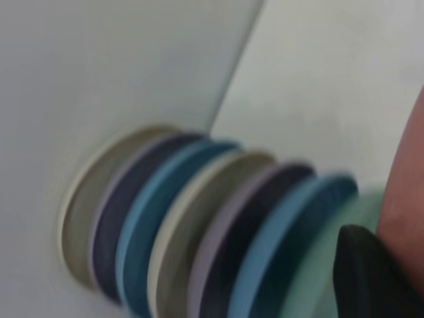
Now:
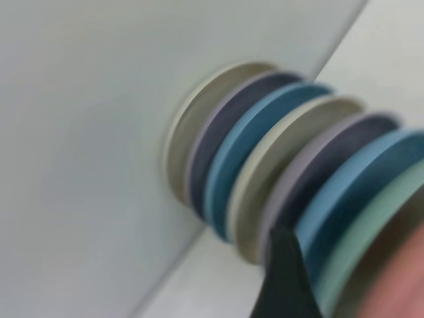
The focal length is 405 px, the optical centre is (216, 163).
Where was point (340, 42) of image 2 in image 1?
[232, 77]
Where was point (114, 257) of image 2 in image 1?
out of view
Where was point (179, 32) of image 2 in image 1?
[35, 124]
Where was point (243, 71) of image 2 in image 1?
[129, 143]
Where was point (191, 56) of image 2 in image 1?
[59, 145]
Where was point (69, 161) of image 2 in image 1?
out of view
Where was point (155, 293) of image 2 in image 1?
out of view
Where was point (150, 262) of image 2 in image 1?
out of view
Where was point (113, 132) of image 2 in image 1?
out of view
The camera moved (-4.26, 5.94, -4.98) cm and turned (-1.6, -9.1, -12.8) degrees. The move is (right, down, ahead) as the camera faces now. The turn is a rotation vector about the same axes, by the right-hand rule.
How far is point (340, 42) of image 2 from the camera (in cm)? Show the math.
In image 1: (232, 77)
Lens distortion: small
Corrected for the turn = (232, 77) rotated by (1.6, 9.1, 12.8) degrees = (318, 76)
Disparity in y = 76 − 42 = 34 px
Pixels from centre = 76 − 163 = -87 px
Depth = (focal length × move down − pixels from centre × move ahead) ÷ disparity = (405 × 5.94 − (-87) × (-4.98)) ÷ 34 = (2405.7 − 433.26) ÷ 34 = 1972.44 ÷ 34 = 58.0 cm
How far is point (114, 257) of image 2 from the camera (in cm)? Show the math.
In image 1: out of view, so can't triangulate
Depth ≈ 47.9 cm
